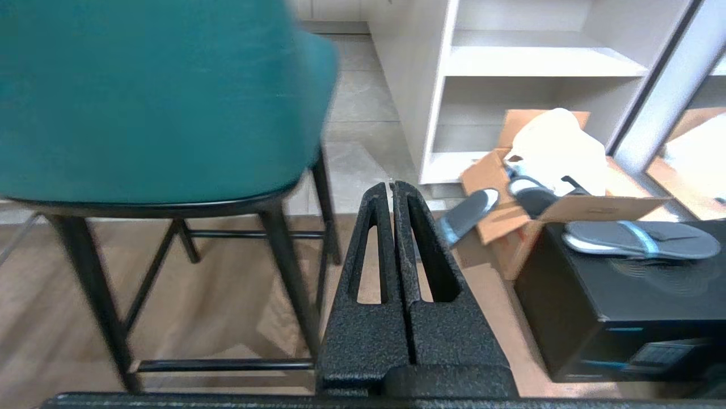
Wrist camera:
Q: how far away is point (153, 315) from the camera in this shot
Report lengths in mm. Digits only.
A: 895
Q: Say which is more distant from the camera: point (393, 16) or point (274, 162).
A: point (393, 16)
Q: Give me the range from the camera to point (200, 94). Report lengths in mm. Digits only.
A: 282
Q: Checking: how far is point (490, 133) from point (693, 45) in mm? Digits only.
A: 595
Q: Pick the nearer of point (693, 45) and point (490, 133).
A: point (693, 45)
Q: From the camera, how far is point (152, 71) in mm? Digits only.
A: 263
